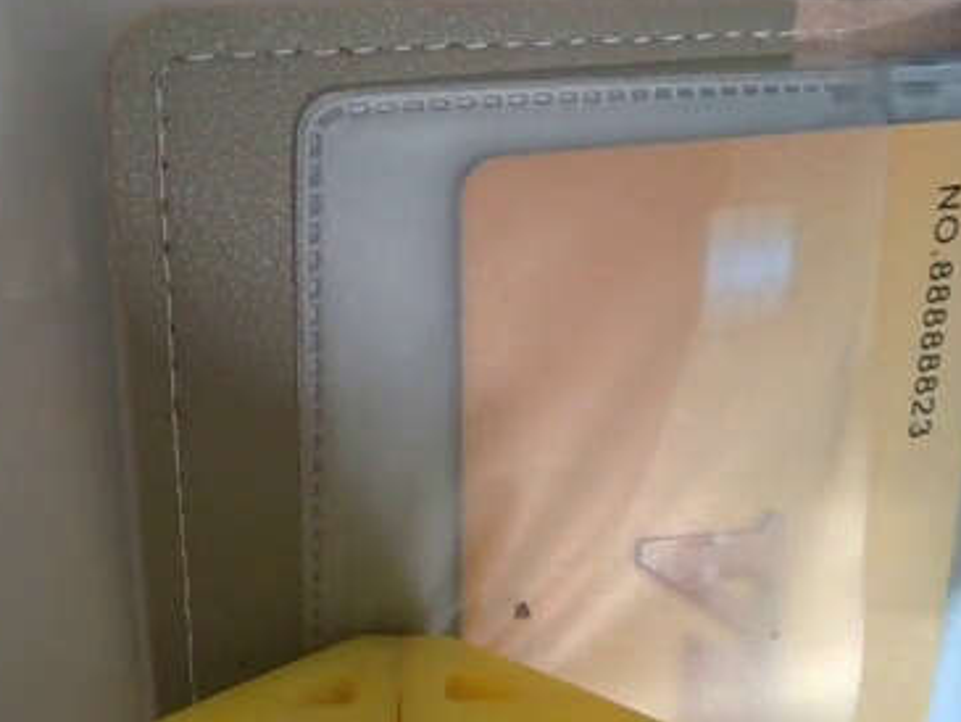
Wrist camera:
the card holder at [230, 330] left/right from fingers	left by 1.3 centimeters
